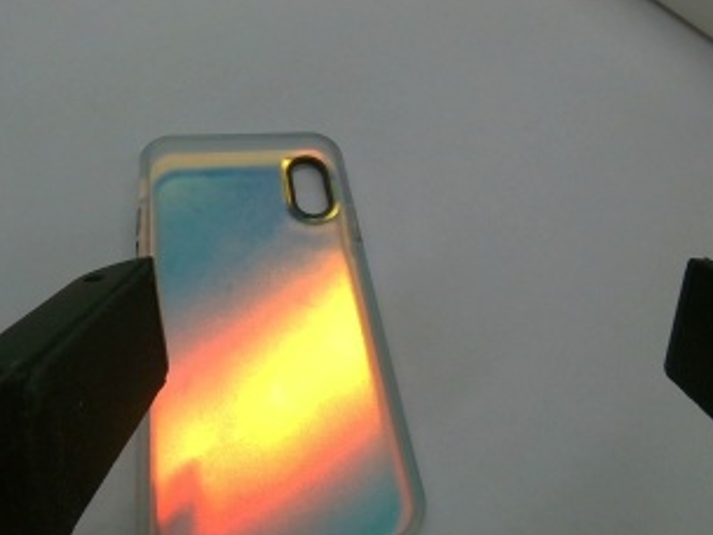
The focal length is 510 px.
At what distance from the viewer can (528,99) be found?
0.854ft

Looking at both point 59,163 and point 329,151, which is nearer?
point 59,163

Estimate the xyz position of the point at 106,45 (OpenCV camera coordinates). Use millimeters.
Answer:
(-110, -97, 223)

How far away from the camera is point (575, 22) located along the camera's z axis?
31.1 centimetres

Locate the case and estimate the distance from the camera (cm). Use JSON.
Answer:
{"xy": [268, 348], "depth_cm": 16.3}

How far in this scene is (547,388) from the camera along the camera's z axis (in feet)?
0.572

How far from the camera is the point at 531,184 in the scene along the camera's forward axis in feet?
0.746

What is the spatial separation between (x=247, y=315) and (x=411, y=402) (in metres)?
0.060

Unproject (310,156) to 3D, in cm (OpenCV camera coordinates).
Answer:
(-1.9, -4.6, 21.0)

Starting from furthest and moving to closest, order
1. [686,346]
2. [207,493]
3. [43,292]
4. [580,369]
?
1. [580,369]
2. [43,292]
3. [207,493]
4. [686,346]

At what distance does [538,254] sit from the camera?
206 mm

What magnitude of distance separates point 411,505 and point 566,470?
0.053 m

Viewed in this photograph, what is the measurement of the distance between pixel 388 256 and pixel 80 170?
117 millimetres

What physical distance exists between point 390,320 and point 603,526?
0.091 meters

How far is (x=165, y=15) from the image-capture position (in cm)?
24.2

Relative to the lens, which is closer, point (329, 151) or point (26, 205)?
point (26, 205)

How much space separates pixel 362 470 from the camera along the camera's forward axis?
0.486 feet

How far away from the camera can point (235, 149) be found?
0.674 ft
